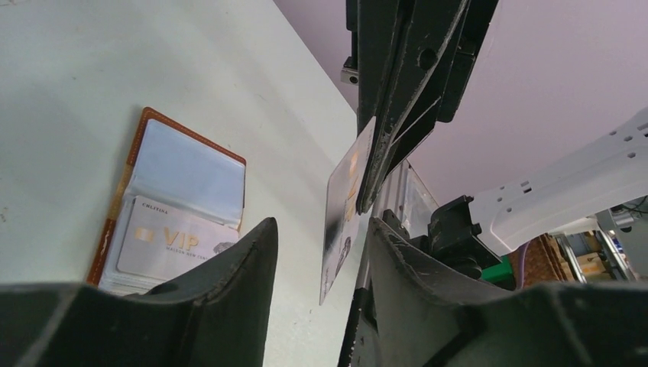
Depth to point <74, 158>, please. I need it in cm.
Maybe 21.5 cm.
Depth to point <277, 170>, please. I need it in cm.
Maybe 37.3 cm.
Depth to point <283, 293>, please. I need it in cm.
Maybe 31.0 cm.
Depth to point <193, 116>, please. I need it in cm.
Maybe 30.7 cm.
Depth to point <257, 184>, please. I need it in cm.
Maybe 34.0 cm.
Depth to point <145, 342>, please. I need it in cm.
Maybe 4.6 cm.
